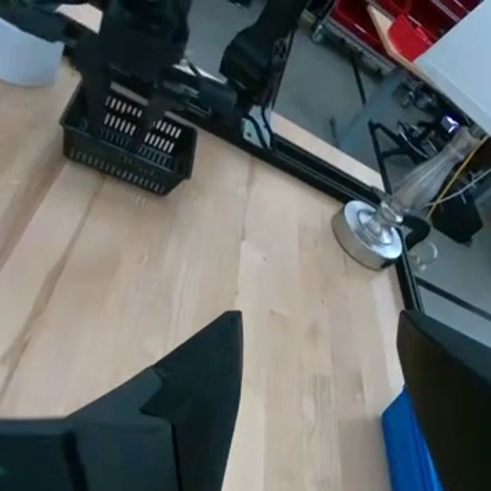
- Is the blue basket at x=405, y=443 positioned to the left or right of the gripper in this frame?
- right
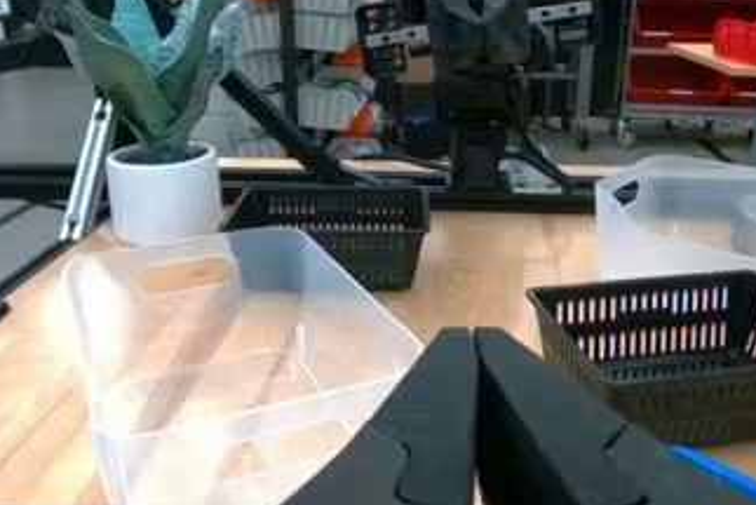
- Is the black basket at x=707, y=353 positioned to the left or right of the gripper in this frame?
- right
